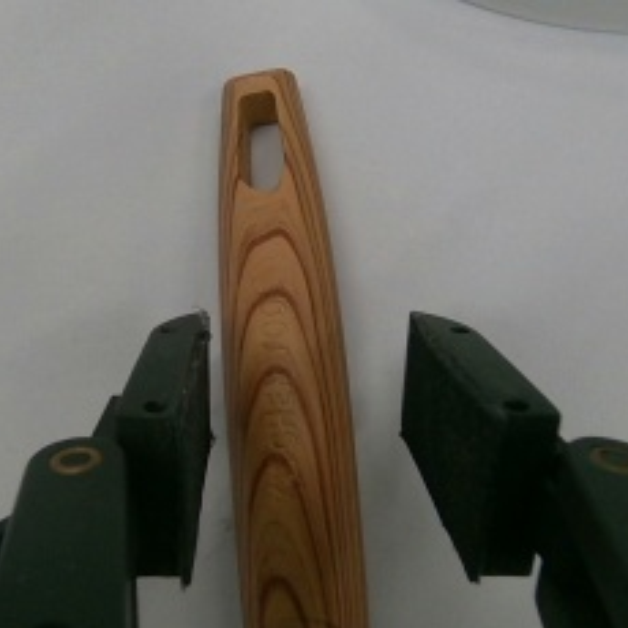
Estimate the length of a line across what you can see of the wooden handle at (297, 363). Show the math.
Real size: about 1.9 cm
Endpoints: (224, 370), (344, 360)
Size in the image = sqrt((344 - 224)^2 + (370 - 360)^2) = 120 px
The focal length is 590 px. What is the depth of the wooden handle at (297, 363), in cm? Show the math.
Depth = focal length * real size / size in the image = 590 * 1.9 / 120 = 9.3 cm
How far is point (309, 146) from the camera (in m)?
0.12
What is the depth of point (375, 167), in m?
0.13
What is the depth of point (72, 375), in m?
0.12
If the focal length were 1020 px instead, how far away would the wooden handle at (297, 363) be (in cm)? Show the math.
Depth = focal length * real size / size in the image = 1020 * 1.9 / 120 = 16.1 cm
